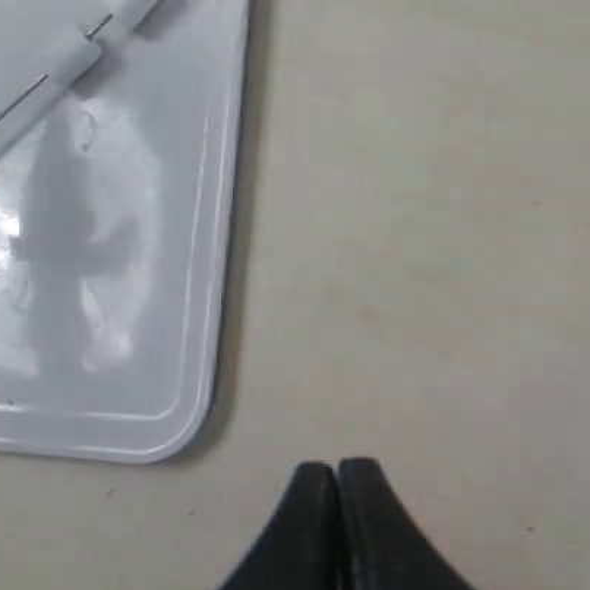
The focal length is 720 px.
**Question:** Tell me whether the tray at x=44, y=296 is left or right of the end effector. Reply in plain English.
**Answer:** In the photo, the tray at x=44, y=296 is found to the left of the gripper.

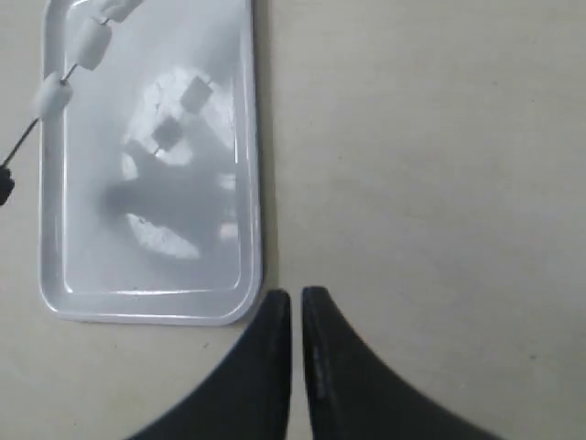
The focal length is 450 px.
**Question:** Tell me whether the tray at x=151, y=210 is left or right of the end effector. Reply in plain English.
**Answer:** In the photo, the tray at x=151, y=210 is found to the left of the gripper.

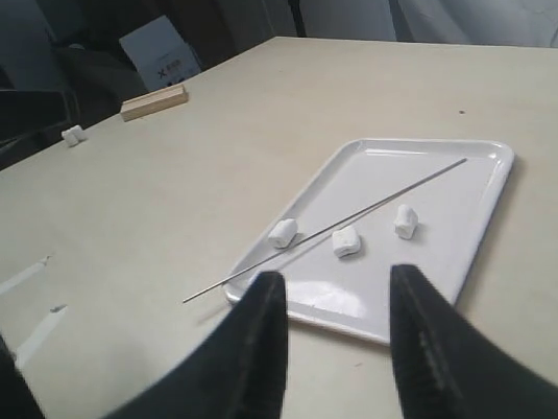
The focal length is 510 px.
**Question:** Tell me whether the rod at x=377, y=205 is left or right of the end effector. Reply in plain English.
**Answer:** In the photo, the rod at x=377, y=205 is found to the right of the gripper.

